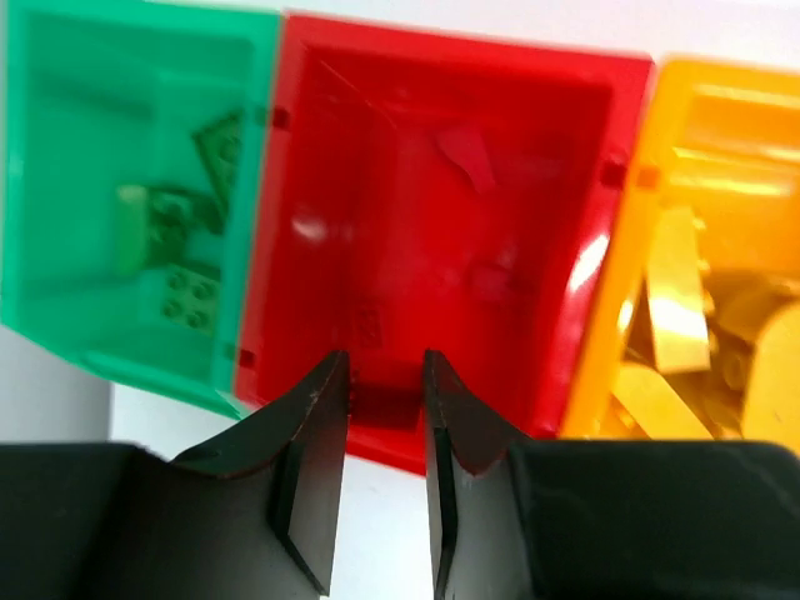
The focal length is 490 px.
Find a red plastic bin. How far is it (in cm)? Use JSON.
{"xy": [445, 171], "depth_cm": 23.0}
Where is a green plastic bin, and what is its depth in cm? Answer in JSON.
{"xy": [138, 109], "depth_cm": 24.8}
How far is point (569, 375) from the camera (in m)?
0.159
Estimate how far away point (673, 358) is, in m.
0.188
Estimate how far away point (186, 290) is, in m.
0.254
